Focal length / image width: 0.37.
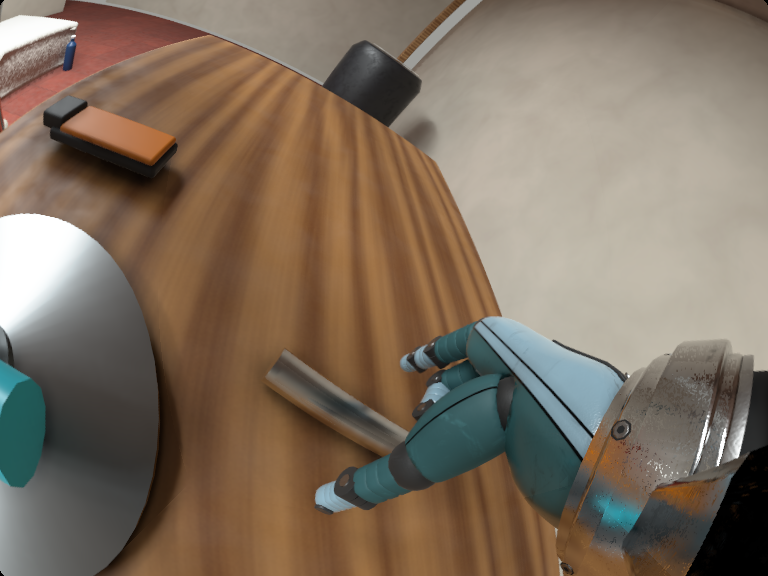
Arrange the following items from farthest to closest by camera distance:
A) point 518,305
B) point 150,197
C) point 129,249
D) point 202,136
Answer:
point 518,305 > point 202,136 > point 150,197 > point 129,249

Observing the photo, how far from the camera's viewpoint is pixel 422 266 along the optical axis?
313 millimetres

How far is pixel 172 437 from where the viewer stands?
3.61 inches

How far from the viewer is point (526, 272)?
906 mm

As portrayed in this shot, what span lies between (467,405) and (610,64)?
5.097 ft

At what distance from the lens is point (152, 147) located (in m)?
0.132

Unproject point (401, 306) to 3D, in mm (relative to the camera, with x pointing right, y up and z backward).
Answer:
(15, -16, -250)

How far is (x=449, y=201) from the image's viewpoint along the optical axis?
0.527 meters

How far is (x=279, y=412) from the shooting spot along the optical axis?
0.440 feet

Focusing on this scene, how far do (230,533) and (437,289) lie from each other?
11.02 inches

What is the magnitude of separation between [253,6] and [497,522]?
4.894 metres

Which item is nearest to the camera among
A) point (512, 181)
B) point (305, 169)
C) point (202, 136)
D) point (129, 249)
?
point (129, 249)

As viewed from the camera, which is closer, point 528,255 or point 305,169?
point 305,169

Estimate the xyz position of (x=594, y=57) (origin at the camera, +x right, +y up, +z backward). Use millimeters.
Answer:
(996, 1091, -779)

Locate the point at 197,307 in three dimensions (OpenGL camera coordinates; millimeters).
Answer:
(-102, -11, -134)

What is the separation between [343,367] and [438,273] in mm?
188

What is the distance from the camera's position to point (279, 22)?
8.362ft

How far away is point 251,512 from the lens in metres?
0.094

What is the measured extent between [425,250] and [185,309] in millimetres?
269

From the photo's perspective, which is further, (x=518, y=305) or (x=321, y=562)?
(x=518, y=305)

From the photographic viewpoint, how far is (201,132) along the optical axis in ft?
0.661

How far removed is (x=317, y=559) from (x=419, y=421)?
0.340ft

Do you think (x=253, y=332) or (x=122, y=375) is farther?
(x=253, y=332)
